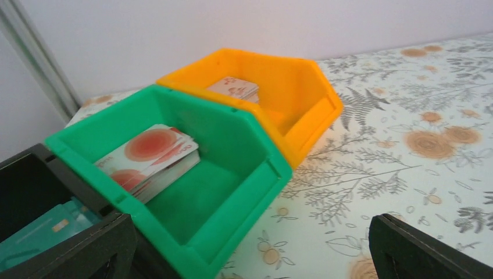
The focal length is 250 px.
In the left-right direction, how far is the yellow bin at (298, 108) from the fingers? Just about 60 mm right.
In a straight line, how far is the green bin at (196, 221) from the fingertips? I'd put it at 144 mm.
How far away from the viewer does the yellow bin at (298, 108) sit? It's about 322 mm away.
